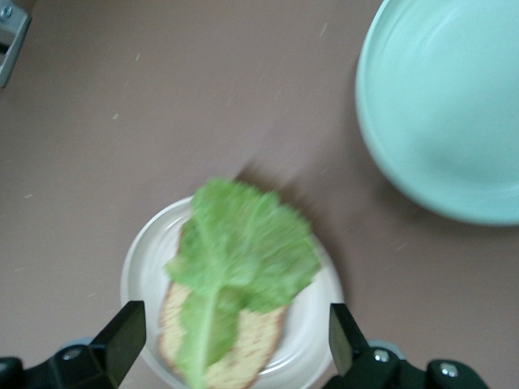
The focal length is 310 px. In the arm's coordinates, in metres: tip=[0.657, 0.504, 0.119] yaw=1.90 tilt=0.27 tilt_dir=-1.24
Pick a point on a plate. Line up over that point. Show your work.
Plate: at (318, 320)
Where the gripper would land: (275, 259)
Gap right in the image ≈ 0.032 m
Gap up in the image ≈ -0.061 m
Image right, in the arm's axes = (cos(yaw), sin(yaw)) = (cos(1.90), sin(1.90)) = (-0.323, 0.946)
Image up, in the arm's axes = (-sin(yaw), cos(yaw)) = (-0.946, -0.323)
Move = gap right × image right + gap up × image up = 0.032 × (-0.323, 0.946) + (-0.061) × (-0.946, -0.323) = (0.047, 0.050) m
Goal = tip + move = (0.657, 0.504) + (0.047, 0.050) = (0.704, 0.554) m
Length of the move = √(0.047² + 0.050²) = 0.069 m
Lined up before the move (within 0.02 m)? 0.069 ≥ 0.02, so no
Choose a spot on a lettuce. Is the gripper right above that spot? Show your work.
Lettuce: at (244, 258)
Where the gripper would land: (275, 259)
Gap right in the image ≈ -0.022 m
Gap up in the image ≈ 0.002 m
Image right, in the arm's axes = (cos(yaw), sin(yaw)) = (cos(1.90), sin(1.90)) = (-0.323, 0.946)
Image up, in the arm's axes = (-sin(yaw), cos(yaw)) = (-0.946, -0.323)
Move = gap right × image right + gap up × image up = -0.022 × (-0.323, 0.946) + 0.002 × (-0.946, -0.323) = (0.005, -0.021) m
Goal = tip + move = (0.657, 0.504) + (0.005, -0.021) = (0.662, 0.483) m
Length of the move = √(0.005² + (-0.021)²) = 0.022 m
Lined up (within 0.02 m)? 0.022 ≥ 0.02, so no
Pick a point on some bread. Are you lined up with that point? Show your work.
Bread: at (244, 356)
Where the gripper would land: (275, 259)
Gap right in the image ≈ -0.031 m
Gap up in the image ≈ -0.096 m
Image right, in the arm's axes = (cos(yaw), sin(yaw)) = (cos(1.90), sin(1.90)) = (-0.323, 0.946)
Image up, in the arm's axes = (-sin(yaw), cos(yaw)) = (-0.946, -0.323)
Move = gap right × image right + gap up × image up = -0.031 × (-0.323, 0.946) + (-0.096) × (-0.946, -0.323) = (0.101, 0.002) m
Goal = tip + move = (0.657, 0.504) + (0.101, 0.002) = (0.758, 0.506) m
Length of the move = √(0.101² + 0.002²) = 0.101 m
Lined up (within 0.02 m)? 0.101 ≥ 0.02, so no
